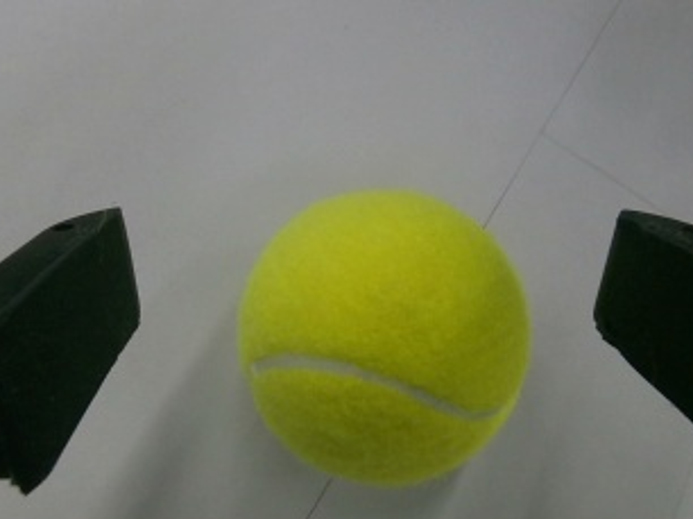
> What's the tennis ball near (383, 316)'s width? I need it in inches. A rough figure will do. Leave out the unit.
2
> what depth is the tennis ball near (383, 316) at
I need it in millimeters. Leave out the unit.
86
